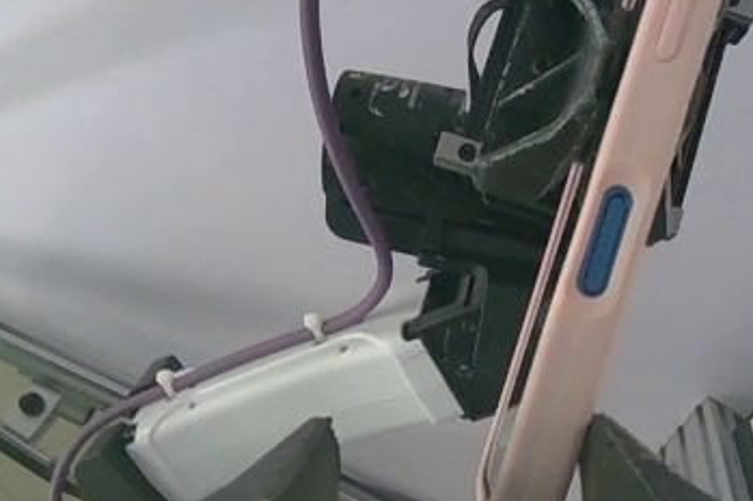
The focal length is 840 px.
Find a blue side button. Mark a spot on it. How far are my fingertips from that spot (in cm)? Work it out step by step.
Where the fingertips would meet: pixel (458, 432), depth ≈ 14.9 cm
Blue side button: pixel (605, 240), depth ≈ 13.9 cm
Ahead = object depth - fingertip depth = 13.9 - 14.9 = -1.0 cm
Right of the fingertips ≈ 2.4 cm
Down from the fingertips ≈ -3.3 cm
Distance = sqrt(ahead^2 + right^2 + down^2) = sqrt((-1.0)^2 + 2.4^2 + (-3.3)^2) = 4.2 cm
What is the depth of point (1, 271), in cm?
80.9
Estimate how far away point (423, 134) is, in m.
0.326
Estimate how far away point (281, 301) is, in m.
0.788
